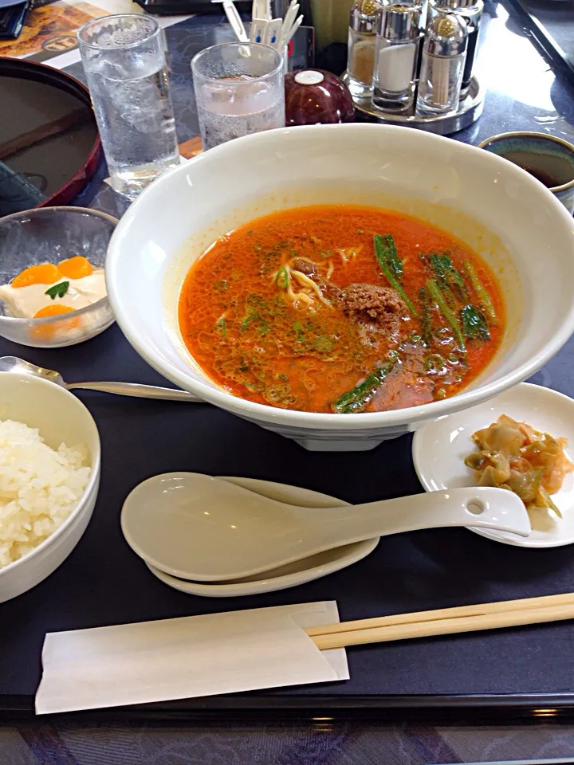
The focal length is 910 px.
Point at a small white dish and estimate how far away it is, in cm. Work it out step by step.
Location: (283, 572)
Edge pixels: (174, 588), (377, 537)
Span in pixels = √((377 - 174)² + (588 - 537)²) = 209 px
Actual span ≈ 9.8 cm
Distance = focal length · actual span / span in pixels = 910 · 9.8 / 209 = 42.7 cm
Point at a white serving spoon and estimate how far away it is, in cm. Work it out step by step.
Location: (281, 530)
Edge pixels: (124, 530), (526, 514)
Span in pixels = √((526 - 124)² + (530 - 514)²) = 402 px
Actual span ≈ 19.0 cm
Distance = focal length · actual span / span in pixels = 910 · 19.0 / 402 = 43.0 cm
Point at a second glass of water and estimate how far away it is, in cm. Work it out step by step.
Location: (130, 98)
Edge pixels: (117, 17), (144, 187)
Span in pixels = √((144 - 117)² + (187 - 17)²) = 172 px
Actual span ≈ 11.9 cm
Distance = focal length · actual span / span in pixels = 910 · 11.9 / 172 = 63.0 cm
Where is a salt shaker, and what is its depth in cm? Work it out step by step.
Location: (442, 64)
Edge pixels: (434, 113), (450, 13)
Span in pixels = √((450 - 434)² + (113 - 13)²) = 101 px
Actual span ≈ 7.4 cm
Distance = focal length · actual span / span in pixels = 910 · 7.4 / 101 = 66.7 cm
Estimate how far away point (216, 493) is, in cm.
44.9
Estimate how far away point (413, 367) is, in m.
0.48
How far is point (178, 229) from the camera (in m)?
0.51
